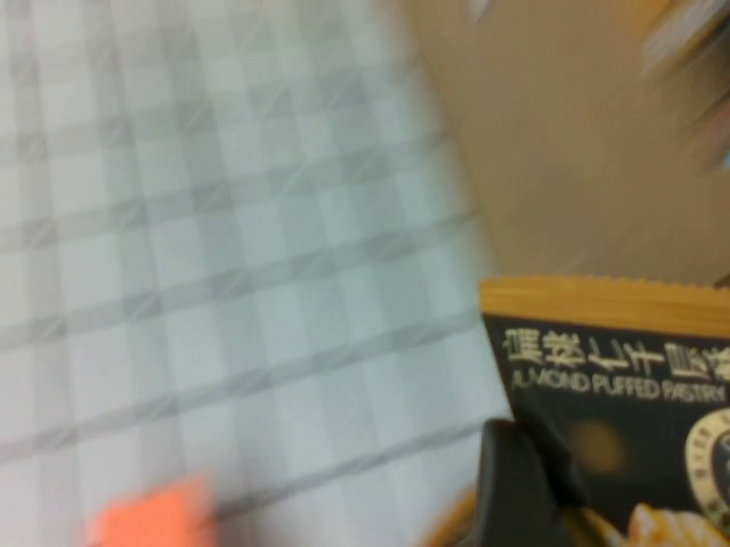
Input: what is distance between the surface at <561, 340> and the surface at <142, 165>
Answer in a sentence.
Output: The estimated distance from the surface at <142, 165> to the surface at <561, 340> is 10.2in.
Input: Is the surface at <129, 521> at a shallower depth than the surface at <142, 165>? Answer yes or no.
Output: yes
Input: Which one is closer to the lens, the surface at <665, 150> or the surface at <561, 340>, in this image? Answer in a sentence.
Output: Of the surface at <561, 340> and the surface at <665, 150>, the one nearer the lens is the surface at <561, 340>.
